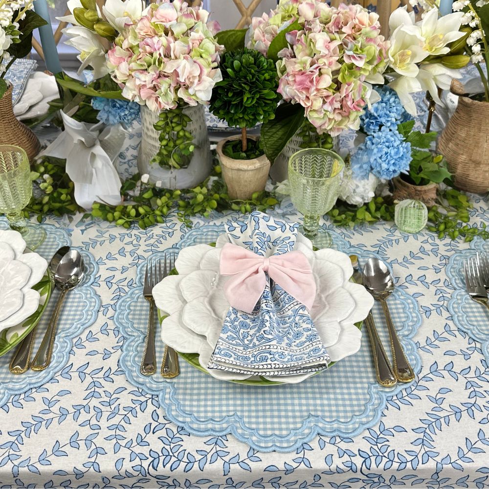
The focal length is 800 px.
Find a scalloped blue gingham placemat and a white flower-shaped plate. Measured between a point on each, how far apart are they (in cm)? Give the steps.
Scalloped blue gingham placemat: pixel (268, 406), depth ≈ 98.6 cm
White flower-shaped plate: pixel (210, 308), depth ≈ 104.8 cm
Gap across the image ≈ 13.8 cm
Depth gap = 104.8 - 98.6 = 6.2 cm
Distance = √(gap across the image² + depth gap²) = √(13.8² + 6.2²) = 15.1 cm
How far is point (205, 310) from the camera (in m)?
1.04
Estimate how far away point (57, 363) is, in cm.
104.2
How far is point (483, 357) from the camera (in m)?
1.05
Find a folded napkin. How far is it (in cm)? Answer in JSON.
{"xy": [268, 302], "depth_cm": 102.8}
